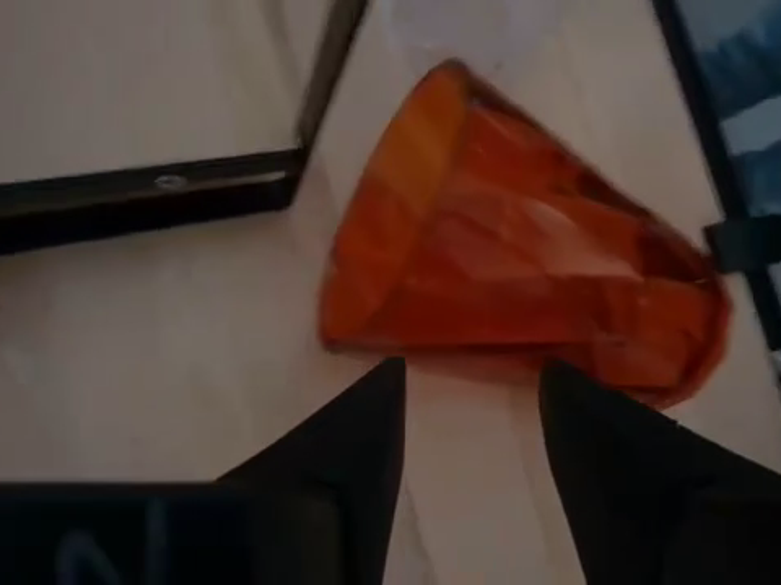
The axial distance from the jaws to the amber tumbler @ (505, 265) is 32 millimetres.
